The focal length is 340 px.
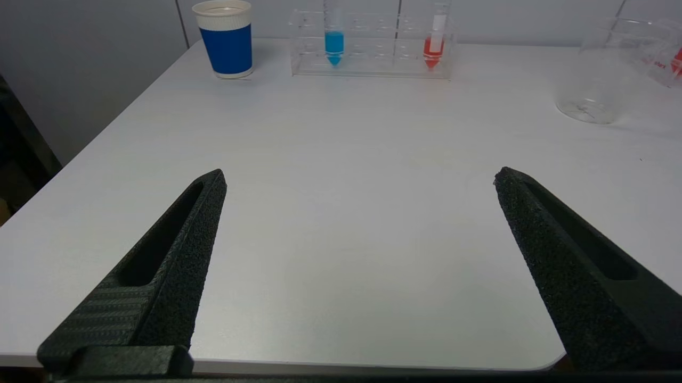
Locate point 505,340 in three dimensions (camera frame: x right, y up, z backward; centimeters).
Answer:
(10.7, -9.7, -21.8)

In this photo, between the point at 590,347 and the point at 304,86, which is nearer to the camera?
the point at 590,347

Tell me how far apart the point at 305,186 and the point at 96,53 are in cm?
68.0

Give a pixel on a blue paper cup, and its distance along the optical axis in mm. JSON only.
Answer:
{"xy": [226, 38], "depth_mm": 463}

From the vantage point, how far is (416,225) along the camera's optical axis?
11.48 inches

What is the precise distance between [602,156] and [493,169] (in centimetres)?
13.1

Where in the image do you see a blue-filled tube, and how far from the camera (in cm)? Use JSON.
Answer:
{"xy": [334, 45], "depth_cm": 50.0}

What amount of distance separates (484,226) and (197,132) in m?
0.321

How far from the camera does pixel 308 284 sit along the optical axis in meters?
0.247

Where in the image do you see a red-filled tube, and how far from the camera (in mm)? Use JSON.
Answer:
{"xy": [432, 51], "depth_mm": 506}

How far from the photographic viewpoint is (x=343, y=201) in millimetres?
312

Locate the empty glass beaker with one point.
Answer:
(596, 74)

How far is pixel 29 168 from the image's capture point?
892 mm

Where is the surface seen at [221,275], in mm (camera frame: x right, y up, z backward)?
(-86, -64, -253)

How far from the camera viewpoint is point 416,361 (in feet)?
0.682

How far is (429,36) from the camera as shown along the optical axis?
505 millimetres

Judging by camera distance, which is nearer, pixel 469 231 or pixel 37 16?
pixel 469 231

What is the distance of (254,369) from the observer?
21.0 centimetres

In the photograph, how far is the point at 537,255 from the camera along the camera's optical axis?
0.095 meters

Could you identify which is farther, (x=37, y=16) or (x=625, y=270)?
(x=37, y=16)

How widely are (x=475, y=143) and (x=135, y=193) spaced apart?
0.356m
